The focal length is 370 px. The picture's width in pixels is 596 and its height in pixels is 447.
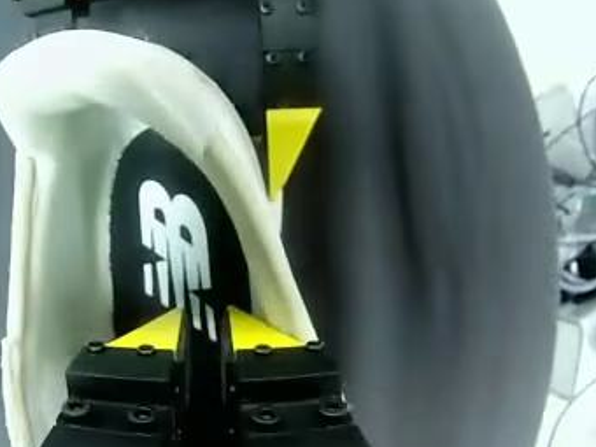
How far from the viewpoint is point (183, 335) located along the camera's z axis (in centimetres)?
10.0

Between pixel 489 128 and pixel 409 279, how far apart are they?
0.093 meters

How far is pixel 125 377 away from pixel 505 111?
0.716ft

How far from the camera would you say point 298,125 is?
0.432ft

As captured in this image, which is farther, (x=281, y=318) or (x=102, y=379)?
(x=281, y=318)

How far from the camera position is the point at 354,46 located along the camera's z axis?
176 mm

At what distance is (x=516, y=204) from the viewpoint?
0.608ft

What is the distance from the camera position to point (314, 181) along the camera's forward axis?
17.4 cm

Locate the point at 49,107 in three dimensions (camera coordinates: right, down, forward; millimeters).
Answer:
(-56, -26, 68)

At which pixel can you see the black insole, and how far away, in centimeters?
(174, 239), 12.8 centimeters

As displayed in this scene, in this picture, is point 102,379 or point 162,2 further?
point 162,2

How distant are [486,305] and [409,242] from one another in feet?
0.206

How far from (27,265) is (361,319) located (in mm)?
145

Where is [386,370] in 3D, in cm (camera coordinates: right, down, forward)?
(4.8, 7.6, 17.8)

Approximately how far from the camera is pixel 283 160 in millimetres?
137

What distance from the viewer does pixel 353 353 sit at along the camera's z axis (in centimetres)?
17.6

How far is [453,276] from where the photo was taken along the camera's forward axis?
18.1 centimetres

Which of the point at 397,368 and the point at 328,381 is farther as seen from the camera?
the point at 397,368
